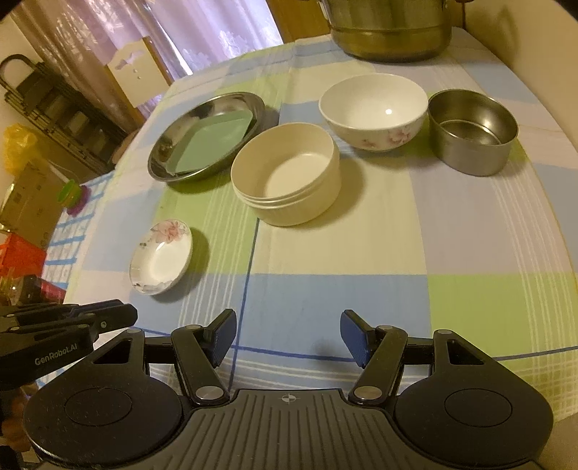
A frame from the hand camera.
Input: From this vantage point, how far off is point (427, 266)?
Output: 221 mm.
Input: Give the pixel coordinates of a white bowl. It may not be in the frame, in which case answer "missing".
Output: (374, 110)
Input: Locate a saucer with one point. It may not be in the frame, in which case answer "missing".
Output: (160, 257)
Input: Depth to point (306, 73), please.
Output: 449 mm.
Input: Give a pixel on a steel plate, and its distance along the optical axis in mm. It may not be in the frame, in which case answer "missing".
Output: (175, 142), 437 mm
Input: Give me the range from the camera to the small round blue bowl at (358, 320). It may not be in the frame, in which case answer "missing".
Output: missing
